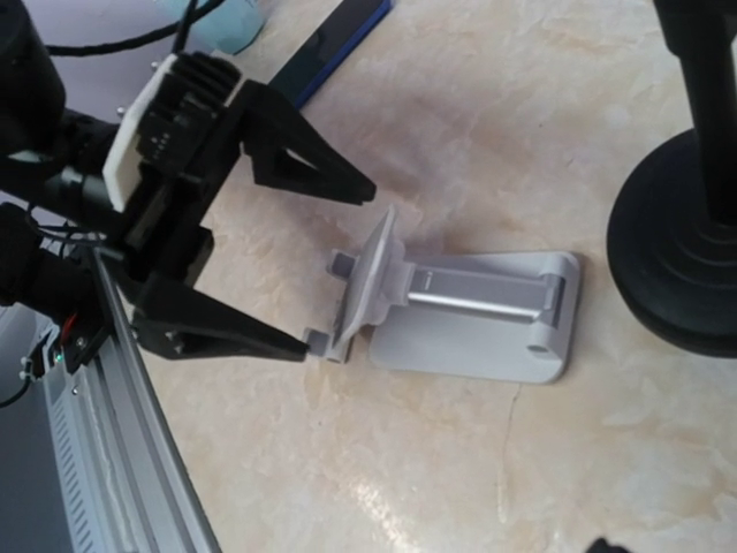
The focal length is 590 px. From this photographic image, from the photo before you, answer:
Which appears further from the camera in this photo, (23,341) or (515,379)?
(23,341)

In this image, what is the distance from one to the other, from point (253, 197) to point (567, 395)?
31.6cm

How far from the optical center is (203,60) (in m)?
0.20

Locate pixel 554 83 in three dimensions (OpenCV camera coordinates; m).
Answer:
(0.116, -0.117, 0.336)

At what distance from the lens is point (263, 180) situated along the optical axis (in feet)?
1.11

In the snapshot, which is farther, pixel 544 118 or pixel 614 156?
pixel 544 118

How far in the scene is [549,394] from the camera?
253mm

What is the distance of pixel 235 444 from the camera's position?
359 mm

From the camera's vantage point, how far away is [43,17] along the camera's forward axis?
0.63m

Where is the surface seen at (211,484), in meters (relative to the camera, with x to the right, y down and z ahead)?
(-0.096, 0.132, 0.356)

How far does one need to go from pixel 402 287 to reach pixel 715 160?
143mm

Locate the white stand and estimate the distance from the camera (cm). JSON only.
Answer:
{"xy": [472, 305], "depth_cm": 25.8}

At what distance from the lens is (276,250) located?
1.394 ft

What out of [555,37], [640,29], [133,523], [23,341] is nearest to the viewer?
[640,29]

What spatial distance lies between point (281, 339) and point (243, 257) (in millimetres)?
198

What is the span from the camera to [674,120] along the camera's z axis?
0.28 meters

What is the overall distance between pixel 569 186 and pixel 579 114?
0.05 metres

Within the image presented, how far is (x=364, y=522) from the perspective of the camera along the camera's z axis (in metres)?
0.28
